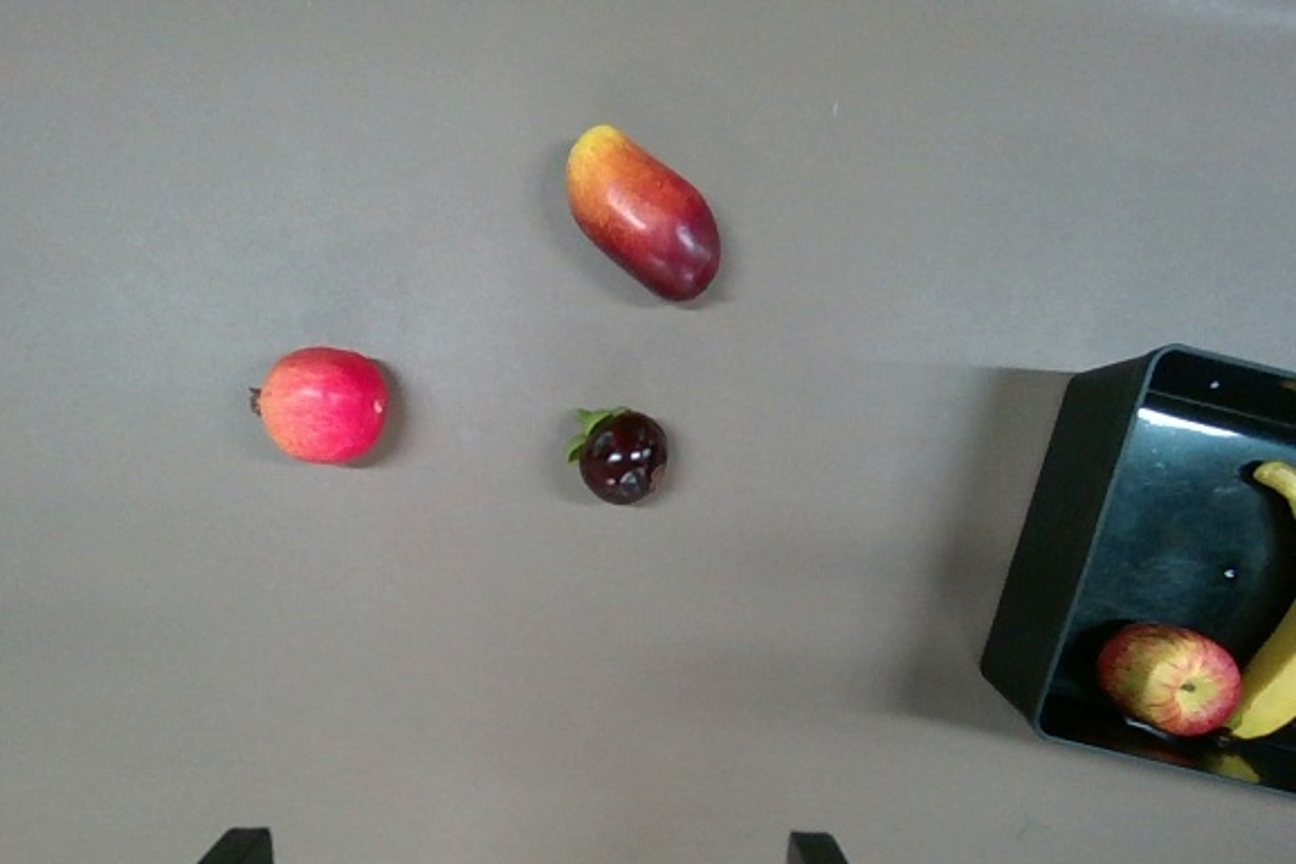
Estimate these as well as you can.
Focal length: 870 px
Question: If we want the small dark fruit at x=618, y=449 and the banana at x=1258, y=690 less likely to touch, which way should the banana be nudged sideways in the picture, right or left?
Answer: right

Question: Pulling a blind down over this picture from the top, which disappears first: the apple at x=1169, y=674 or the mango-like fruit at x=634, y=207?
Answer: the mango-like fruit

Question: Which of the banana or the small dark fruit at x=618, y=449 would come nearer the other if slid leftward in the camera's view?
Answer: the banana

Question: If this photo were flipped horizontally, left to right, would the apple be on the right or left side of the mango-like fruit at x=634, y=207?
Answer: left

Question: If the camera had to dodge the apple, which way should it dodge, right or left?
Answer: left

